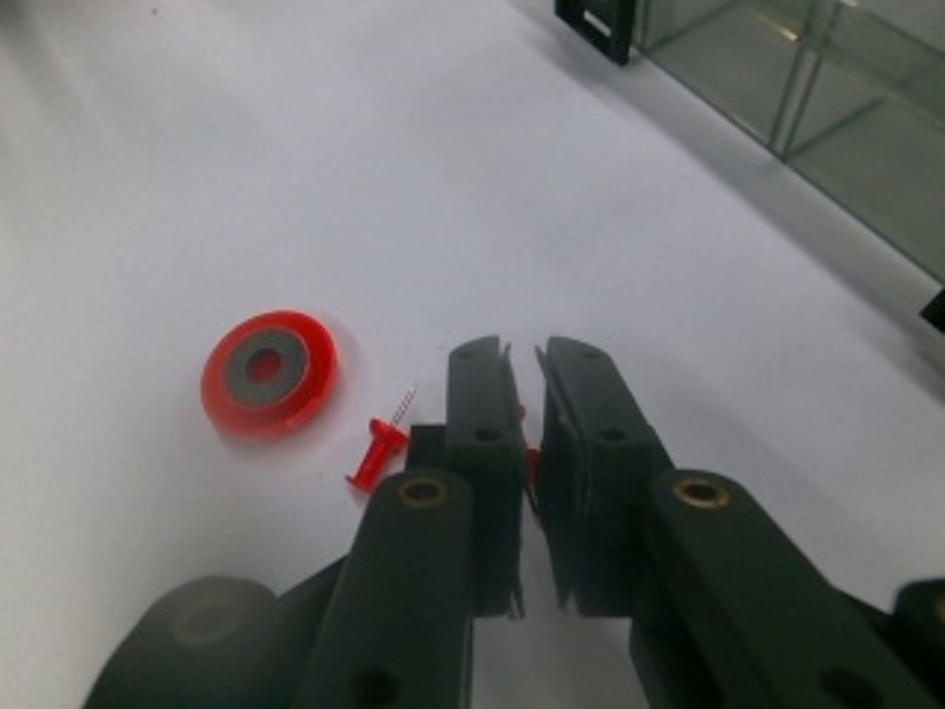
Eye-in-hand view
- If we cropped this photo down to only its left half, would the red disc near (267, 376) still be in it?
- yes
- To get the red disc near (267, 376) more centred, should the arm rotate the camera a bit left?
- yes
